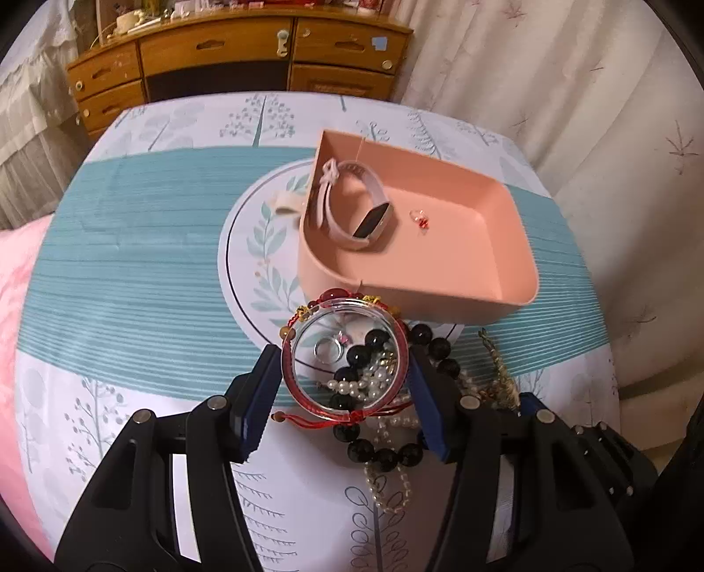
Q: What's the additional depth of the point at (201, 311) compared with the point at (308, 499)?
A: 42 mm.
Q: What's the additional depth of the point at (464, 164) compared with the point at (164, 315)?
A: 147 mm.
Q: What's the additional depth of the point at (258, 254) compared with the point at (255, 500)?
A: 76 mm.
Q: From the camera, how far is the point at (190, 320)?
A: 160 mm.
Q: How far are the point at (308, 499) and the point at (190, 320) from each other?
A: 139 mm.
